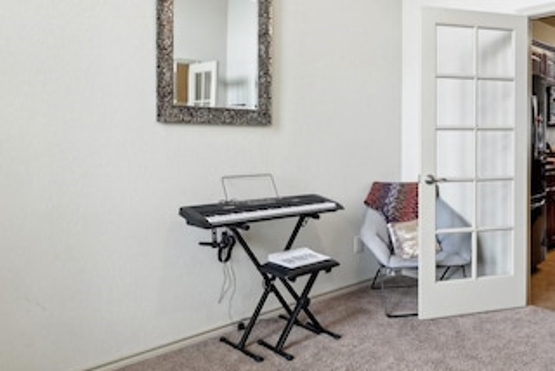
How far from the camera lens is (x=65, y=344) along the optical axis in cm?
259

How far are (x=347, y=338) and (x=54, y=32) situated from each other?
228 centimetres

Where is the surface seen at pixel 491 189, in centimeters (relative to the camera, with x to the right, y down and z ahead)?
(155, 3, 316)

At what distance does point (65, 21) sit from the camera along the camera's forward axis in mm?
2442

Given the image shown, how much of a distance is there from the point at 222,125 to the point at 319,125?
0.78 m

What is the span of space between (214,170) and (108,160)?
60cm

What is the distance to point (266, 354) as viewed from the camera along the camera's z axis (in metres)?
2.76

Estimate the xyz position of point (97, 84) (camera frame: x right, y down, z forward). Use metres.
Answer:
(-0.89, -0.53, 2.56)

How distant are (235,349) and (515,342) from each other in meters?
1.64

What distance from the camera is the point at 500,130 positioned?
3084 millimetres

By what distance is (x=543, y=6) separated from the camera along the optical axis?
113 inches

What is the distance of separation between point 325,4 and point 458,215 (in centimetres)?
185

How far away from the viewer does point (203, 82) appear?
2.87 meters

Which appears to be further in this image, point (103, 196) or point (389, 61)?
point (389, 61)

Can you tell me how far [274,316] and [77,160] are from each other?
1.58m

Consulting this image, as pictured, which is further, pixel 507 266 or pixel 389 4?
pixel 389 4

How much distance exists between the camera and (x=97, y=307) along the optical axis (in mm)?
2665

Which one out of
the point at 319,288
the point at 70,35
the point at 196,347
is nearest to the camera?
the point at 70,35

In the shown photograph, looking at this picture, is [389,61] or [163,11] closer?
[163,11]

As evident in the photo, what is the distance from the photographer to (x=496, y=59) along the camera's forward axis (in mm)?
3084

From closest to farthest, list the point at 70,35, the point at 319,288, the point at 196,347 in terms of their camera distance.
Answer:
the point at 70,35
the point at 196,347
the point at 319,288

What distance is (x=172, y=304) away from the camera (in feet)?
9.48

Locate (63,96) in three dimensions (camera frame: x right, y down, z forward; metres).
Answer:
(-1.01, -0.45, 2.48)
